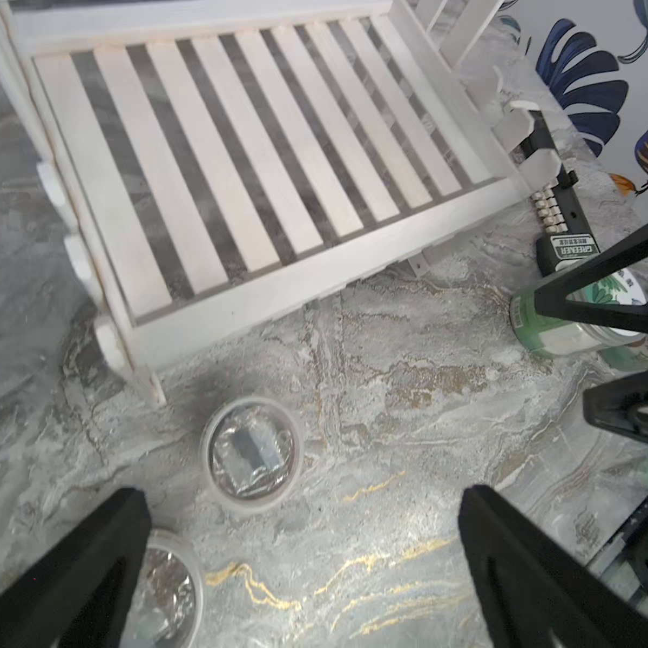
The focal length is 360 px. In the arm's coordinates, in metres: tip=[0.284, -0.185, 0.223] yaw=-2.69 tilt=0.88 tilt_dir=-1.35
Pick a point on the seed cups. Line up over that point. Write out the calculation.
Seed cups: at (167, 595)
Spot straight below the gripper: (233, 476)
Offset right in the picture ≈ -0.038 m
Offset up in the picture ≈ -0.056 m
Picture right, in the arm's axes = (cos(yaw), sin(yaw)) = (cos(-2.69), sin(-2.69)) = (-0.900, -0.436)
Picture up, in the arm's axes = (-sin(yaw), cos(yaw)) = (0.436, -0.900)
Move = offset right × picture right + offset up × picture up = -0.038 × (-0.900, -0.436) + (-0.056) × (0.436, -0.900) = (0.010, 0.067) m
New position = tip + move = (0.284, -0.185) + (0.010, 0.067) = (0.294, -0.118) m
Length of the move = √(0.010² + 0.067²) = 0.068 m
Lined up to begin with (within 0.02 m)? 0.068 ≥ 0.02, so no
